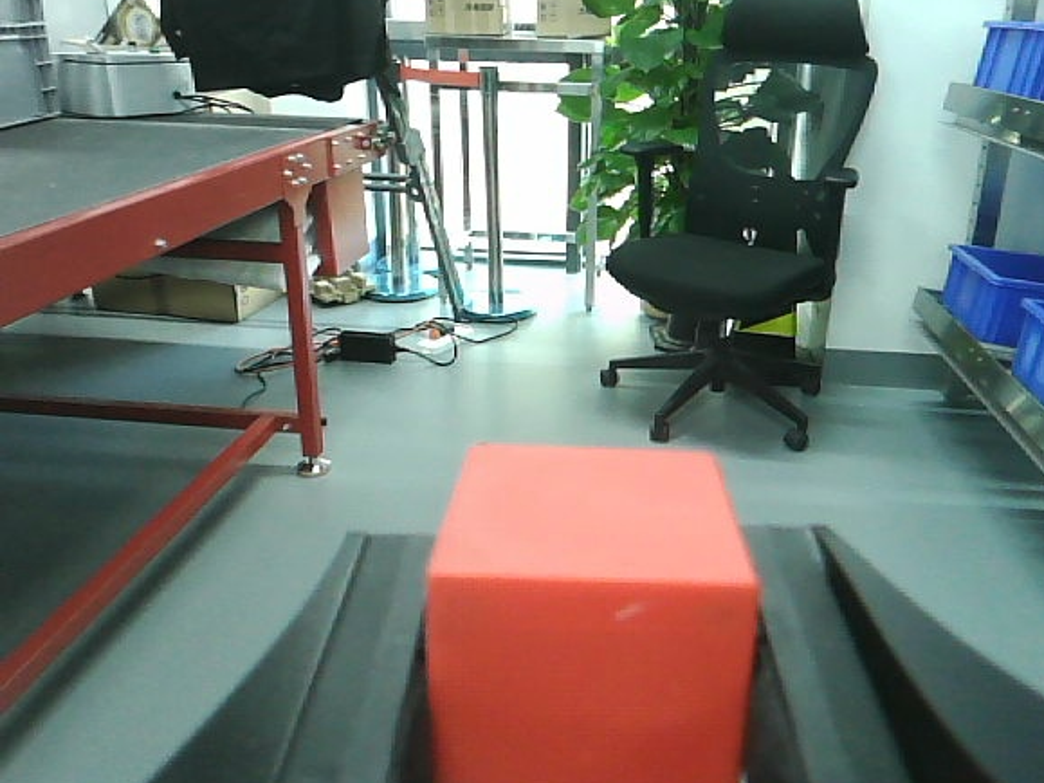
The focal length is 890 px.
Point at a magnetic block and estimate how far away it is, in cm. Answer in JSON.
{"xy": [590, 632], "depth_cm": 8.3}
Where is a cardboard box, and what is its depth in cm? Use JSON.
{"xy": [226, 302], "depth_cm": 300.1}
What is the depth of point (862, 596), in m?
0.089
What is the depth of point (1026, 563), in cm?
181.9
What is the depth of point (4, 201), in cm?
136.0
